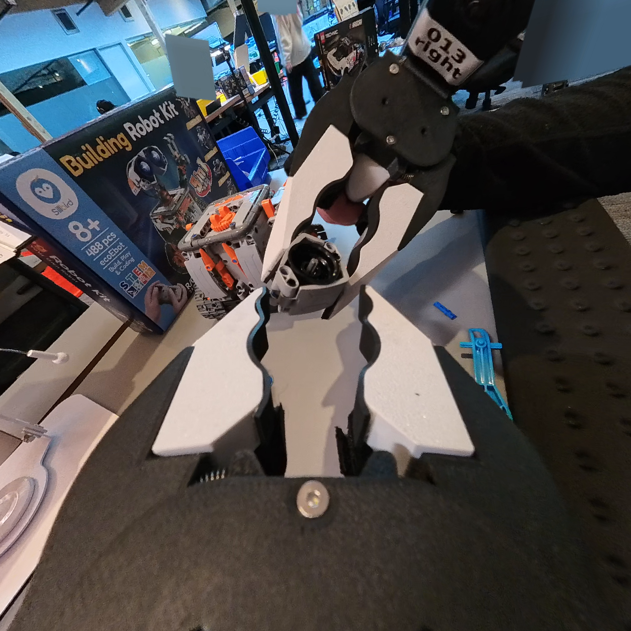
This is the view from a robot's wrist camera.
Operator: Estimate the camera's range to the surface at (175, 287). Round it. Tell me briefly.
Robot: The range from the camera to the surface at (175, 287) is 0.40m.
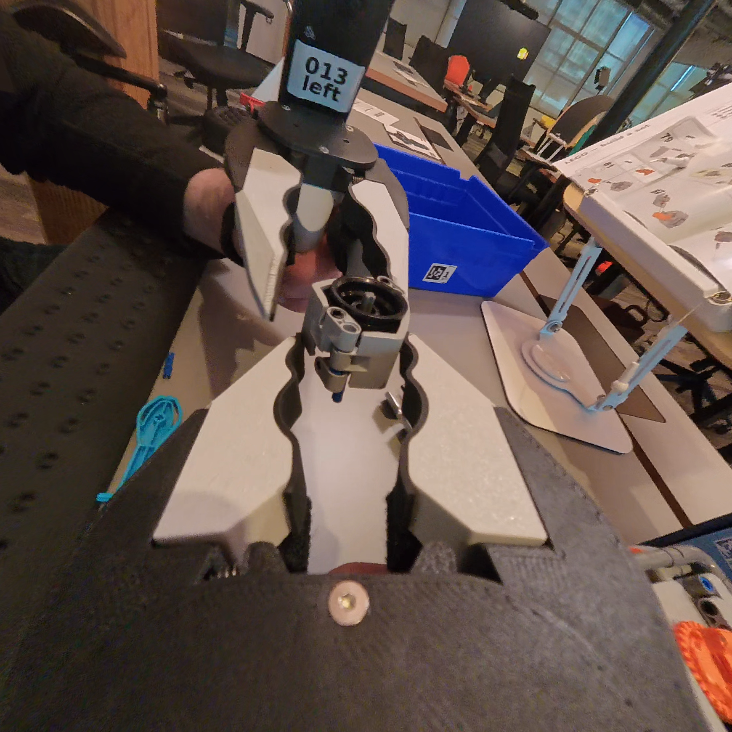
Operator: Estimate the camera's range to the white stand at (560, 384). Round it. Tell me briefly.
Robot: The range from the camera to the white stand at (560, 384) is 0.43m.
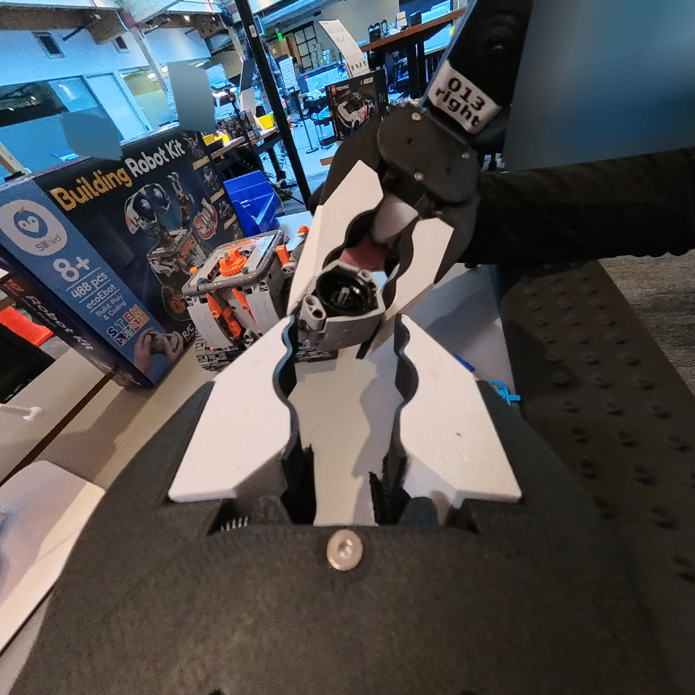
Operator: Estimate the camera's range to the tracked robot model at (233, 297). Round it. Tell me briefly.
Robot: The range from the camera to the tracked robot model at (233, 297) is 0.28m.
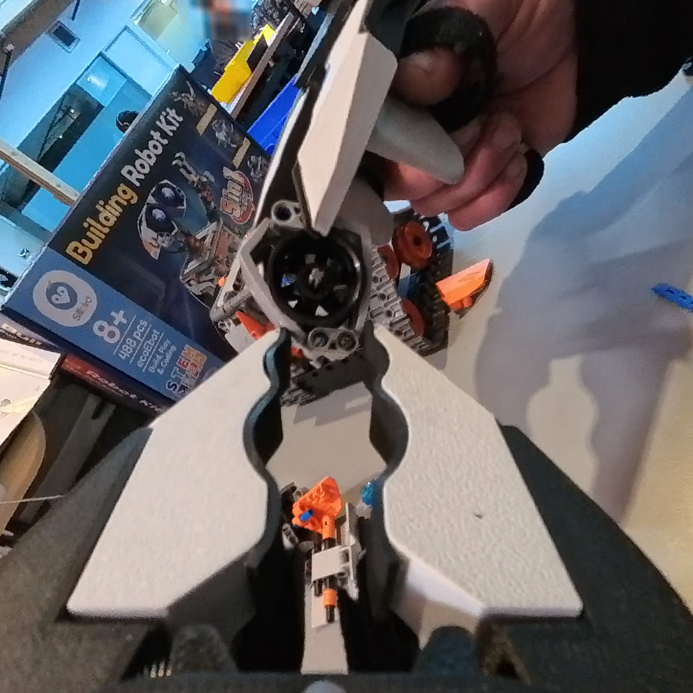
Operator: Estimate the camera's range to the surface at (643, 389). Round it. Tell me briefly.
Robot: The range from the camera to the surface at (643, 389) is 0.22m.
